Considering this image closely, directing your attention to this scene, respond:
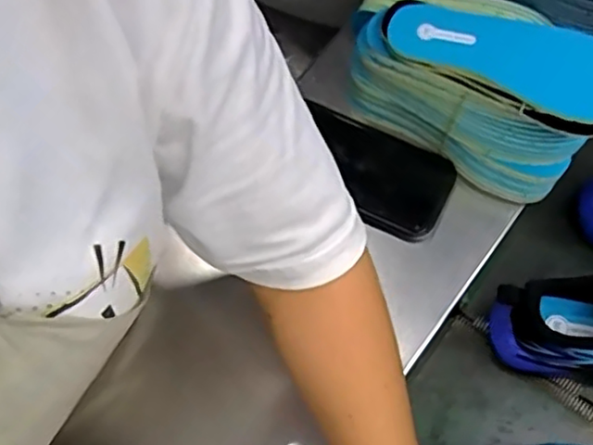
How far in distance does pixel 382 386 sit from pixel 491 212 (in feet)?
1.153

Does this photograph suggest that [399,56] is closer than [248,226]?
No

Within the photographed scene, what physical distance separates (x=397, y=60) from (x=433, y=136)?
0.081 meters

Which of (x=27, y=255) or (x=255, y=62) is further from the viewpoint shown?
(x=255, y=62)

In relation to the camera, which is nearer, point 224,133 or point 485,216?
point 224,133

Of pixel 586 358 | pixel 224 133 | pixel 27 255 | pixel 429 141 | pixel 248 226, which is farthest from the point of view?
pixel 429 141

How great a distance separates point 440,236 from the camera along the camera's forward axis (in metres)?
0.675

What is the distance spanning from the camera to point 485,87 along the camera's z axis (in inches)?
17.83

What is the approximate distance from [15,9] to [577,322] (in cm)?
43.7

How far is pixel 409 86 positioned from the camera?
50.5 centimetres

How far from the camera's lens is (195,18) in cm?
23.4

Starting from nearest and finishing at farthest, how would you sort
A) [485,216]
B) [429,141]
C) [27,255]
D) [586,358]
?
[27,255]
[586,358]
[429,141]
[485,216]

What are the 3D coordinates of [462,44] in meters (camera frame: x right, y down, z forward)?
(0.121, -0.128, 0.458)

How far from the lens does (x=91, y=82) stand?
21.9cm

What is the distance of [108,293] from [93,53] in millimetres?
96

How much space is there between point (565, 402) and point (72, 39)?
448 mm

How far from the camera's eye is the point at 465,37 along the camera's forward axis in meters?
0.460

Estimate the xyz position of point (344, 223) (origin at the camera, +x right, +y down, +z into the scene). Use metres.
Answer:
(0.026, 0.001, 0.327)

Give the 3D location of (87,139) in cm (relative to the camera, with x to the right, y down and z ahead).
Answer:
(-6.9, -2.8, 23.1)

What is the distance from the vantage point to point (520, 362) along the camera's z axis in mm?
485

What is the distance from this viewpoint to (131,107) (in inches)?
9.04

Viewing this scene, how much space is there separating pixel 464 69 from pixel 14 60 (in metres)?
0.319

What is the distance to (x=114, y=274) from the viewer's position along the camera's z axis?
261mm
